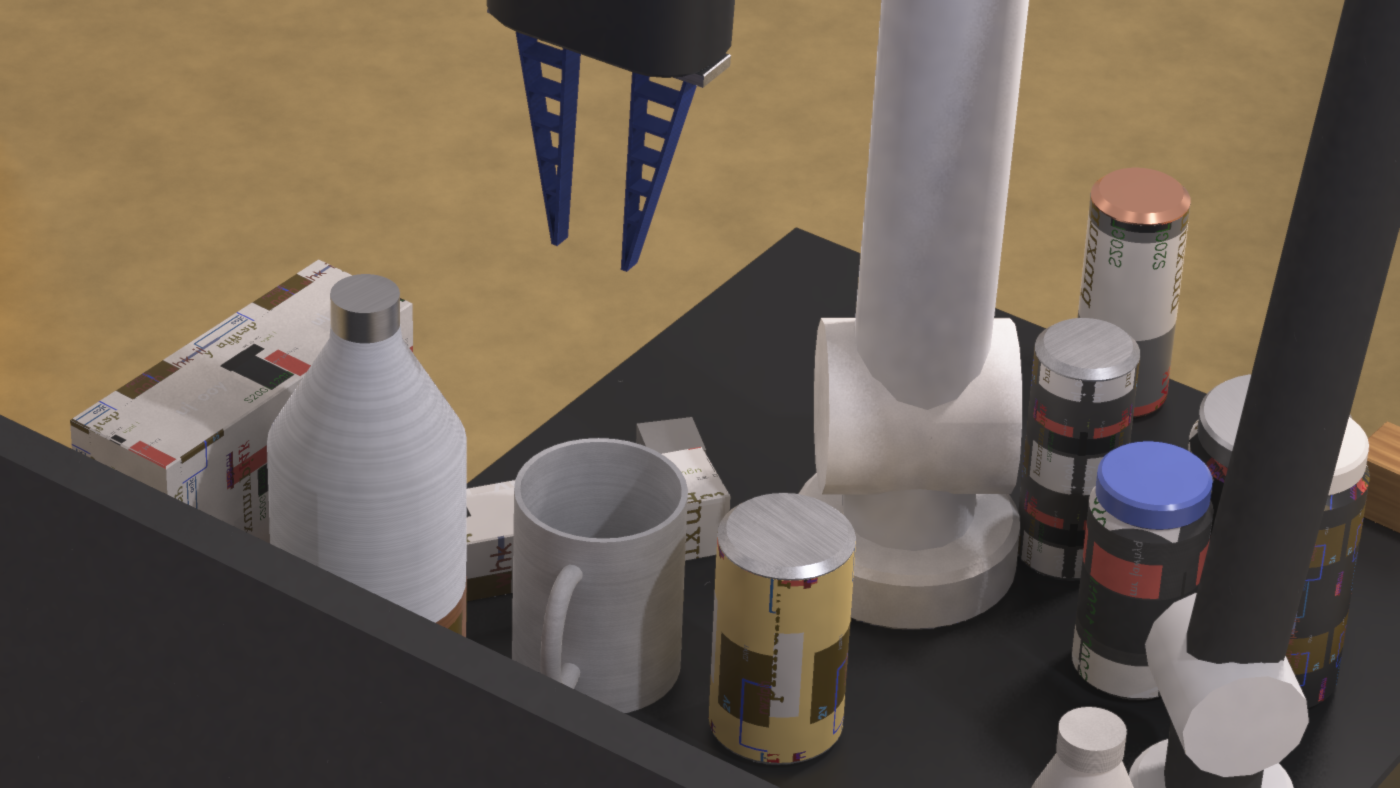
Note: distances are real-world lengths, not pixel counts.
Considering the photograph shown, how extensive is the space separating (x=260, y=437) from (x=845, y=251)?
0.597m

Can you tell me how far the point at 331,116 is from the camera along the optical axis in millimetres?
3662

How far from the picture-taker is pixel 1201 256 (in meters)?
3.529

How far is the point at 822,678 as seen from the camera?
201.6 centimetres

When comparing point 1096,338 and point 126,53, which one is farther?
point 126,53

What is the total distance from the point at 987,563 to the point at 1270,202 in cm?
153.4

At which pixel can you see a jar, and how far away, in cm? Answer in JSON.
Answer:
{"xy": [1138, 559], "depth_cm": 203.8}

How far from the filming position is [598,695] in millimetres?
2063

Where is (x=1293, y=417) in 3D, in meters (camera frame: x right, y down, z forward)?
(0.261, 0.010, 1.846)

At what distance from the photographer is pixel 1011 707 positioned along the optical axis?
2087 mm

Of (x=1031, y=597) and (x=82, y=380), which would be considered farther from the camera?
(x=82, y=380)

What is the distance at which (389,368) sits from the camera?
1817 mm

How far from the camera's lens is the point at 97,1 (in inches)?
149.93

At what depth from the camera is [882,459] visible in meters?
2.083

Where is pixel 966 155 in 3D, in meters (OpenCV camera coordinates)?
(0.125, -0.112, 1.977)

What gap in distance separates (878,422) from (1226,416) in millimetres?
187

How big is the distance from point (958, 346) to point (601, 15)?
1.479ft

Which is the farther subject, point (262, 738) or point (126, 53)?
point (126, 53)
